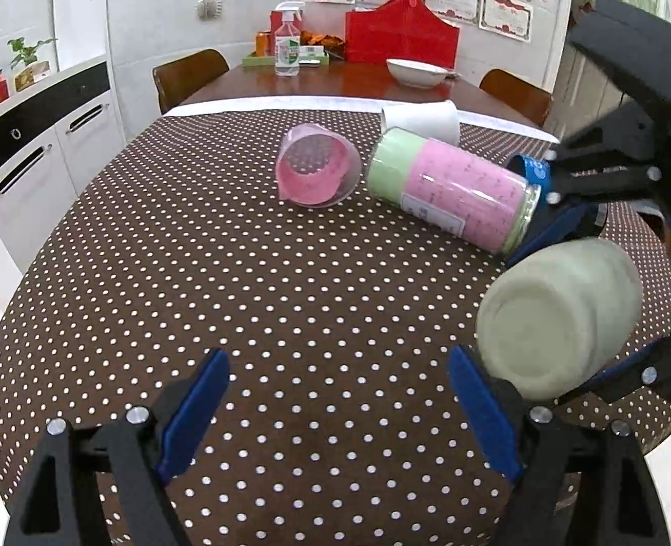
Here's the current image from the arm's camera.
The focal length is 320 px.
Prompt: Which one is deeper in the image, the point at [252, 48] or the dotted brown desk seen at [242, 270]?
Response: point at [252, 48]

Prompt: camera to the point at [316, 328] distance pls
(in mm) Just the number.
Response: 185

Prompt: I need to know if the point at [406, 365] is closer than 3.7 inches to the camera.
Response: nope

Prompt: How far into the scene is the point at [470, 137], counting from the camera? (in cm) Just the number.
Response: 44.2

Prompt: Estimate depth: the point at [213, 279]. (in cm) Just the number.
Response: 20.9

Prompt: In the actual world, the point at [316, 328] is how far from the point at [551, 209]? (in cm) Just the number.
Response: 15.4

